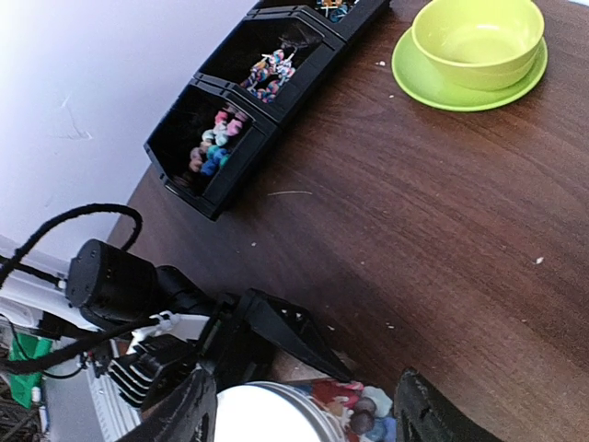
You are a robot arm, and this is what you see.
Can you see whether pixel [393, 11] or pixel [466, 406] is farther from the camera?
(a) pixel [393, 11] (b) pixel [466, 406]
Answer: a
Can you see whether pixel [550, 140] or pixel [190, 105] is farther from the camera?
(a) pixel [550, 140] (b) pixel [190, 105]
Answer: b
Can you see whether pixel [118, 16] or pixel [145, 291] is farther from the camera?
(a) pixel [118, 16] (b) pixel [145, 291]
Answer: a
